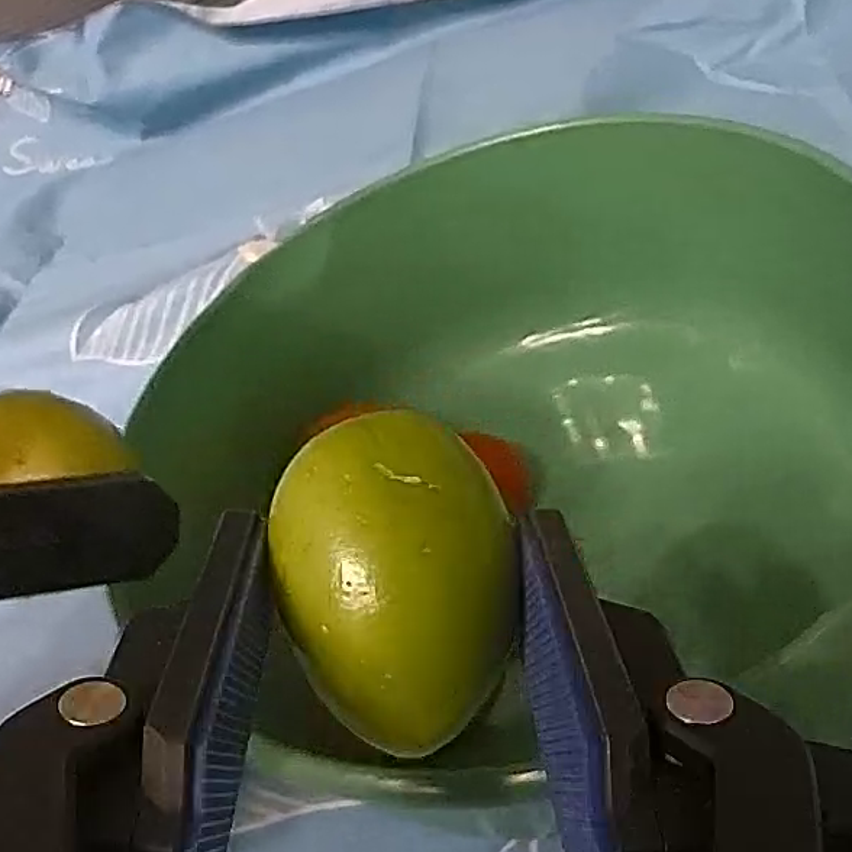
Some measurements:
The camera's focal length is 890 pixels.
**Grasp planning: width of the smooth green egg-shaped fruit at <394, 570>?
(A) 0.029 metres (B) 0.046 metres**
A

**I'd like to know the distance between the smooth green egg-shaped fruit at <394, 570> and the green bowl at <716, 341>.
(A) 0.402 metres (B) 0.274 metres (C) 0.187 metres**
C

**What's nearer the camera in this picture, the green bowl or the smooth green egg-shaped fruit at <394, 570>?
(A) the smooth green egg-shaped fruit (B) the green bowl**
A

